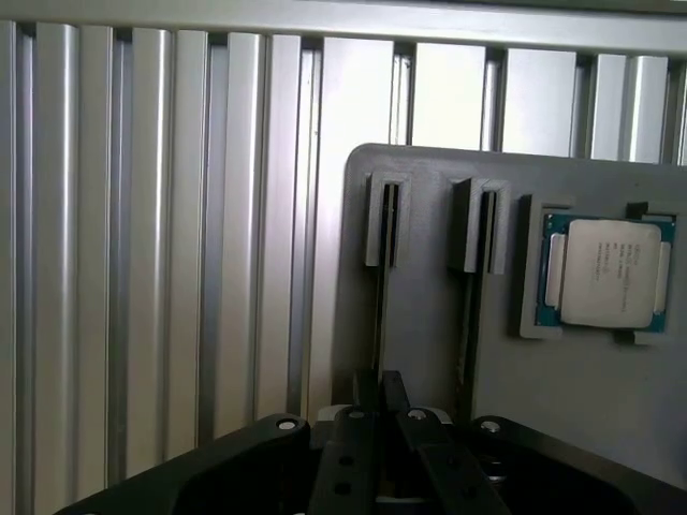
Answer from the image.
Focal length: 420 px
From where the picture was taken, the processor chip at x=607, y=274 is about 164 mm away.
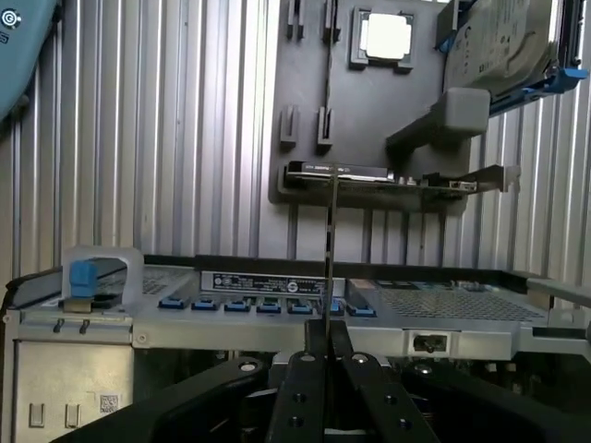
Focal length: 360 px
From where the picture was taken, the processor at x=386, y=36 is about 352 mm away.
